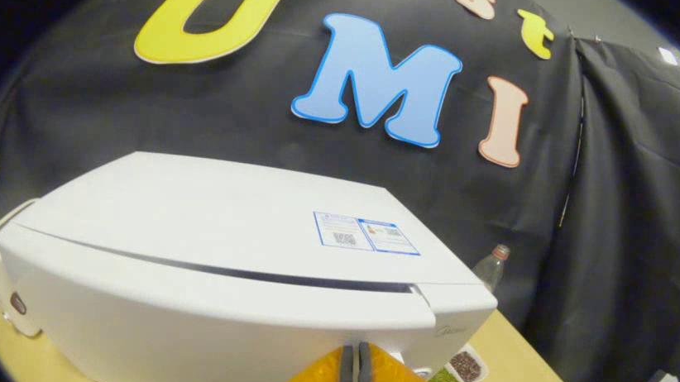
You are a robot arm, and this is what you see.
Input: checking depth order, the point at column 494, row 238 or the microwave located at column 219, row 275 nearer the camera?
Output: the microwave located at column 219, row 275
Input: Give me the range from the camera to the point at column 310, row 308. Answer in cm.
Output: 12.1 centimetres
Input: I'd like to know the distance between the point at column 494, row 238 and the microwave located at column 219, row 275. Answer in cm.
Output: 77.0 centimetres
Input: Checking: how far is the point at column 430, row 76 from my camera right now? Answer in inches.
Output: 22.4 inches
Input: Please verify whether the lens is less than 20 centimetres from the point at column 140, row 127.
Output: no
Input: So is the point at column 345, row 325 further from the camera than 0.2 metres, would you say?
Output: no
